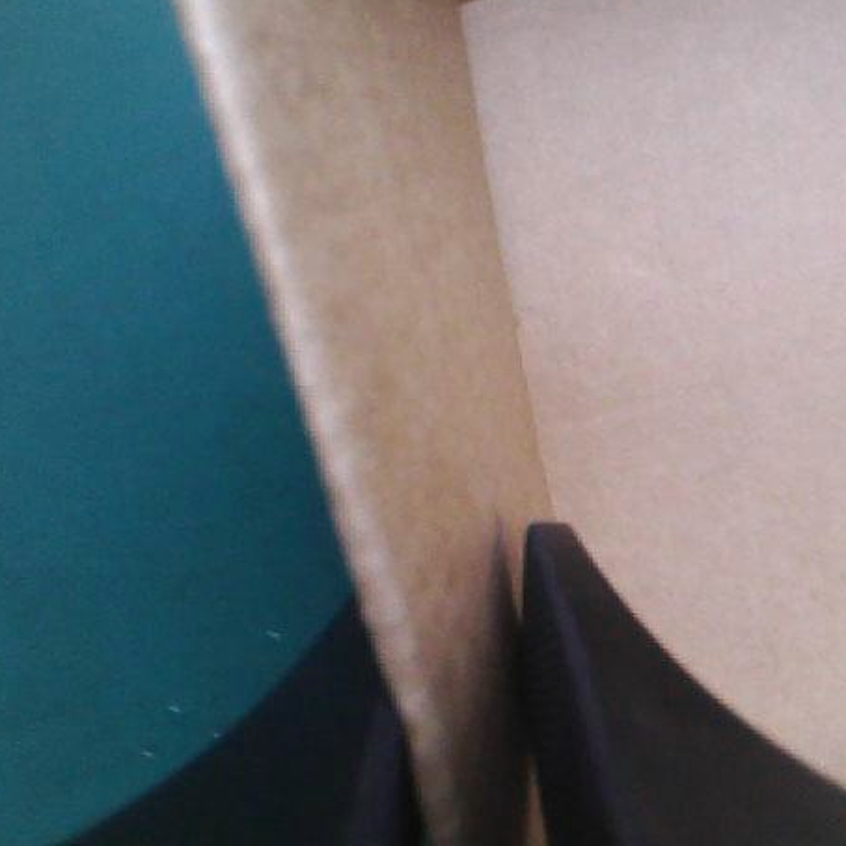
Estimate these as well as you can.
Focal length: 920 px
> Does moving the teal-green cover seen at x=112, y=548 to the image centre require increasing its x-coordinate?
Yes
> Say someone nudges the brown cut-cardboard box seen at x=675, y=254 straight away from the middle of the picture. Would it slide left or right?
Right
